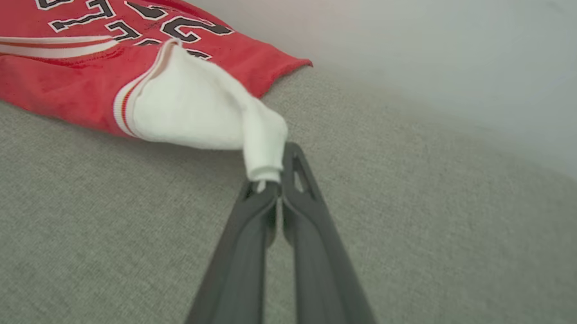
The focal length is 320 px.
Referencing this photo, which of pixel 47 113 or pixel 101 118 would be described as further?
pixel 47 113

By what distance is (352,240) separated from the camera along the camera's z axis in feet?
0.648

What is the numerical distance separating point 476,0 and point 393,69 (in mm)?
133

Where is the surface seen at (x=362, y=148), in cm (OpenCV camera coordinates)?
(5.8, -1.1, 24.7)

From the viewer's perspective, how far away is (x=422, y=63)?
0.428 meters

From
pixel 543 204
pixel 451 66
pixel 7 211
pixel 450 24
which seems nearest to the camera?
pixel 7 211

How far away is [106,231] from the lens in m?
0.175

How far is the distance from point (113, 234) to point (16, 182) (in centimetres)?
7.4

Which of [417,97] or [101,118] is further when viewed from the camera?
[417,97]

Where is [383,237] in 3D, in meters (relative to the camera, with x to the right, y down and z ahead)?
(0.059, 0.047, 0.203)

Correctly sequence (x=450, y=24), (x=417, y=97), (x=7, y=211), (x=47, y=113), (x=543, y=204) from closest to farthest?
(x=7, y=211), (x=47, y=113), (x=543, y=204), (x=450, y=24), (x=417, y=97)

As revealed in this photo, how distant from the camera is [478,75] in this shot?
1.338ft

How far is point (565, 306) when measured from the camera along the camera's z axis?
0.651ft

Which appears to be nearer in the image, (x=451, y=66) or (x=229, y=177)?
(x=229, y=177)

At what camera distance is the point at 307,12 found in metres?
0.441

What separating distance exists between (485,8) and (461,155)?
0.683ft

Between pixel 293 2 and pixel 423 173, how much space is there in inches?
12.84

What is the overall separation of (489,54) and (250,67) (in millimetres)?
311

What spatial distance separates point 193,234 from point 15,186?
0.114m

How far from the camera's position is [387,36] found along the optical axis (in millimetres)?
420

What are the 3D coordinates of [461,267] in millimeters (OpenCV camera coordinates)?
(107, 65, 201)

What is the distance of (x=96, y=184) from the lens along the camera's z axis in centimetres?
19.0

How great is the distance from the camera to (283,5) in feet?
1.472
